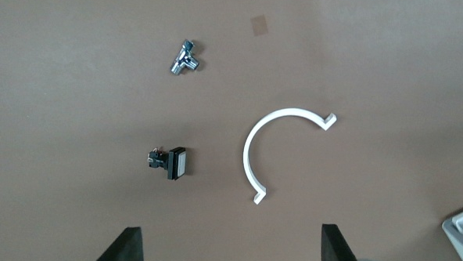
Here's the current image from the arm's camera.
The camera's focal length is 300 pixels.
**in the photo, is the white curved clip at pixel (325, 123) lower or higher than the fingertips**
higher

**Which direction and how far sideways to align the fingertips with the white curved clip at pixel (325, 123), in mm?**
127mm right

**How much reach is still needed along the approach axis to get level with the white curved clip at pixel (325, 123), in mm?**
~325mm

